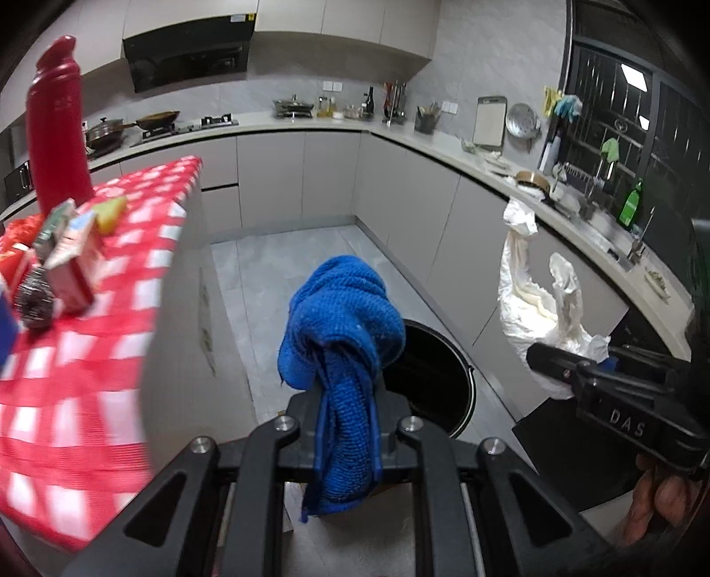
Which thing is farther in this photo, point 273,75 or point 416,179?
point 273,75

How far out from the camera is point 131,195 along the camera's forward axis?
1.062 ft

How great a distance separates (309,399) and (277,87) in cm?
229.0

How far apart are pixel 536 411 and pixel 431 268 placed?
89.6 cm

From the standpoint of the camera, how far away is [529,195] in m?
0.81

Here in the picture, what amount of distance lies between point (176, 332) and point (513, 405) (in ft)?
4.24

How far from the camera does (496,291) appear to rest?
1.01 m

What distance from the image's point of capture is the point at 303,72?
1.52 metres

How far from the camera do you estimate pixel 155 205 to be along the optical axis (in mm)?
290

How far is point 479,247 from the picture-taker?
1042 mm

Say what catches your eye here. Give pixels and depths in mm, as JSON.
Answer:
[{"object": "blue cloth", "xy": [341, 319], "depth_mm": 95}]

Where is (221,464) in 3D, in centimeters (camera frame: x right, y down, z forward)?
(-3.5, 4.5, 6.1)

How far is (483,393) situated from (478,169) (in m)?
1.00

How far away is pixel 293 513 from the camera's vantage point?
70.0 cm

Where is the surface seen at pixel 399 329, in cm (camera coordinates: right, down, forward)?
(2.3, 1.1, 11.3)

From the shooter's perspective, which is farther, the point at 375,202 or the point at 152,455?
the point at 375,202

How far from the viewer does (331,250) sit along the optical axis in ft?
6.00
